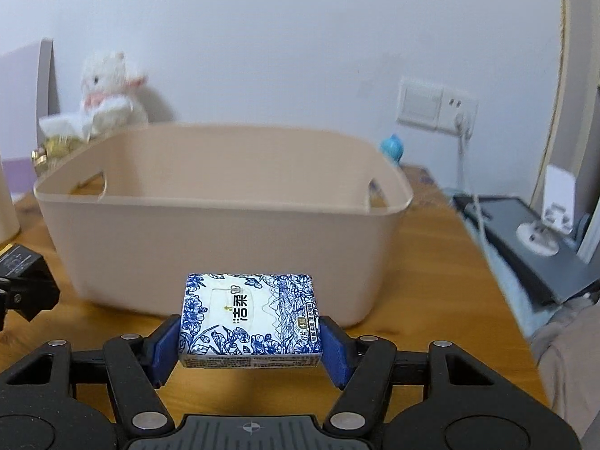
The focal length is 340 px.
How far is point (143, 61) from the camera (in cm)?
61.1
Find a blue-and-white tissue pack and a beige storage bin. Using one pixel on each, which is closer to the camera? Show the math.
Blue-and-white tissue pack: pixel (251, 314), depth ≈ 13.3 cm
Beige storage bin: pixel (226, 236), depth ≈ 20.5 cm
Compare the depths: 13.3 < 20.5
Answer: blue-and-white tissue pack
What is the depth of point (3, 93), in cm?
60.7
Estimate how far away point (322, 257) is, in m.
0.212
